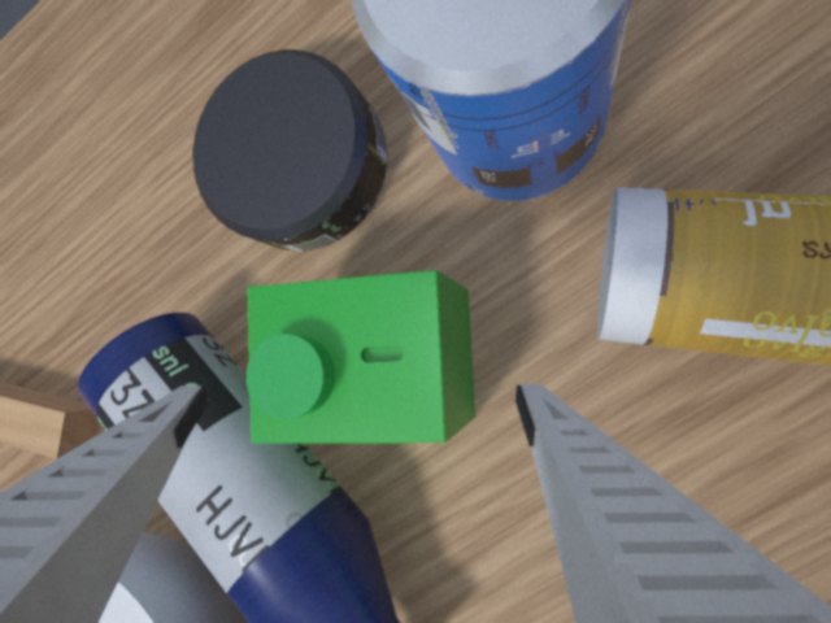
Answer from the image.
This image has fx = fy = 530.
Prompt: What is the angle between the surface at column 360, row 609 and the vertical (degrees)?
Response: 40

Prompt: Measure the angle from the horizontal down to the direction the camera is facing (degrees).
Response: 74

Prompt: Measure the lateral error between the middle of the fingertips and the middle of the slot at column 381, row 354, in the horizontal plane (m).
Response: 0.017

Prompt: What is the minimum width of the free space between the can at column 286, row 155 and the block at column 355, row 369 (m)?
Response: 0.024

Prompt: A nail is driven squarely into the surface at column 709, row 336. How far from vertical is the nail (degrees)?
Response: 58

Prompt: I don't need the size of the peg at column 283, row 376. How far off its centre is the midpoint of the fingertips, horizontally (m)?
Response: 0.046

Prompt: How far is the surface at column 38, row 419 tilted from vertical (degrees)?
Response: 90

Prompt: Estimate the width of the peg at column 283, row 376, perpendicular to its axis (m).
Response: 0.028

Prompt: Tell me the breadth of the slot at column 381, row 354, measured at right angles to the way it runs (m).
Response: 0.005

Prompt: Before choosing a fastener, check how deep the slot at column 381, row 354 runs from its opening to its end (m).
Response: 0.004

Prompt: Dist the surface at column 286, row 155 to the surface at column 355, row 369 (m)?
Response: 0.103

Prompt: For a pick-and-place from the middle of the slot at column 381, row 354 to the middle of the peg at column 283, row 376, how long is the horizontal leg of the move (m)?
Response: 0.032

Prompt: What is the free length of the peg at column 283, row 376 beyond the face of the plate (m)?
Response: 0.010

